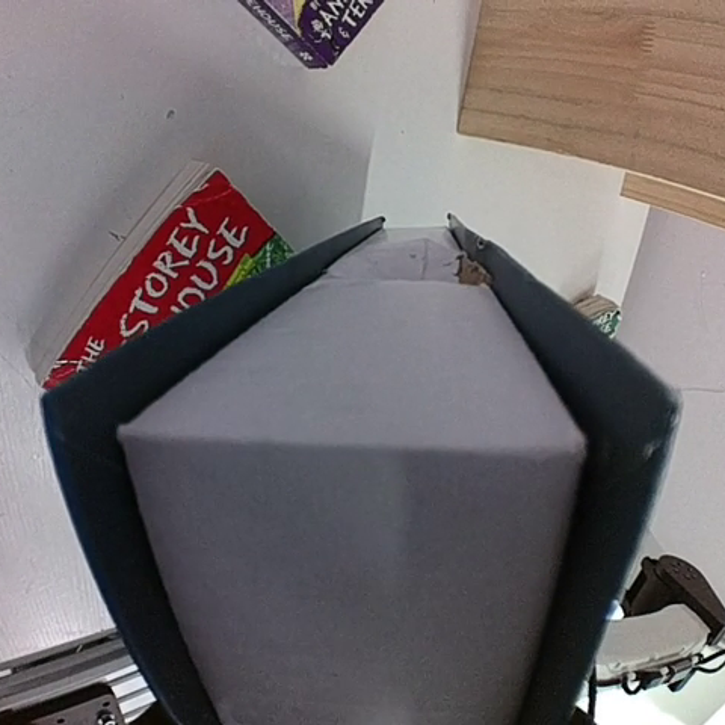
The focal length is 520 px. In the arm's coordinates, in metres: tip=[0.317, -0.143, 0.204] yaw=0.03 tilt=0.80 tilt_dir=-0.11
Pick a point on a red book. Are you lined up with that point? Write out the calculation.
Red book: at (198, 240)
Going straight down, the gripper lands at: (76, 323)
Error right in the picture ≈ 0.065 m
Error up in the picture ≈ 0.021 m
Picture right, in the arm's axes = (cos(yaw), sin(yaw)) = (cos(0.03), sin(0.03)) = (1.000, 0.030)
Picture up, in the arm's axes = (-sin(yaw), cos(yaw)) = (-0.030, 1.000)
Move = error right × picture right + error up × picture up = 0.065 × (1.000, 0.030) + 0.021 × (-0.030, 1.000) = (0.064, 0.023) m
Goal = tip + move = (0.317, -0.143) + (0.064, 0.023) = (0.381, -0.120) m
Length of the move = √(0.064² + 0.023²) = 0.068 m
Lined up (within 0.02 m)? 0.068 ≥ 0.02, so no
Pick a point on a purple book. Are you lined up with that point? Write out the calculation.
Purple book: at (316, 29)
Going straight down, the gripper lands at: (76, 323)
Error right in the picture ≈ 0.137 m
Error up in the picture ≈ 0.118 m
Picture right, in the arm's axes = (cos(yaw), sin(yaw)) = (cos(0.03), sin(0.03)) = (1.000, 0.030)
Picture up, in the arm's axes = (-sin(yaw), cos(yaw)) = (-0.030, 1.000)
Move = error right × picture right + error up × picture up = 0.137 × (1.000, 0.030) + 0.118 × (-0.030, 1.000) = (0.133, 0.122) m
Goal = tip + move = (0.317, -0.143) + (0.133, 0.122) = (0.450, -0.021) m
Length of the move = √(0.133² + 0.122²) = 0.180 m
Lined up (within 0.02 m)? 0.180 ≥ 0.02, so no
